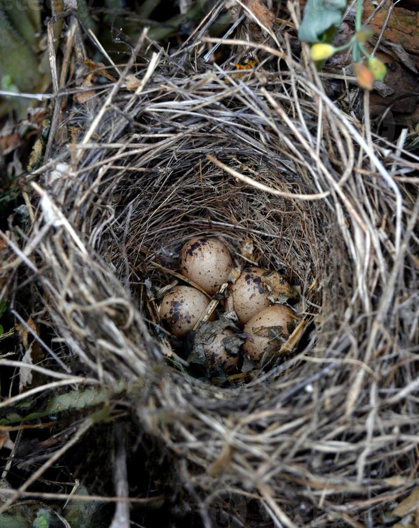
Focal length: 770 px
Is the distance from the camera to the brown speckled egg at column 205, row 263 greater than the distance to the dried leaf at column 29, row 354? yes
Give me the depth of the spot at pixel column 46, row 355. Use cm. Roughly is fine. 36 cm
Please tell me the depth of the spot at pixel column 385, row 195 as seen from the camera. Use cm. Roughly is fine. 33 cm
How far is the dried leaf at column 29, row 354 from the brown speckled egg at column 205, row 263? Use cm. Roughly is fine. 11 cm
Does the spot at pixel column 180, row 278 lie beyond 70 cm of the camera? no
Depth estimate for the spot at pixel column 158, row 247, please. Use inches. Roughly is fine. 16 in
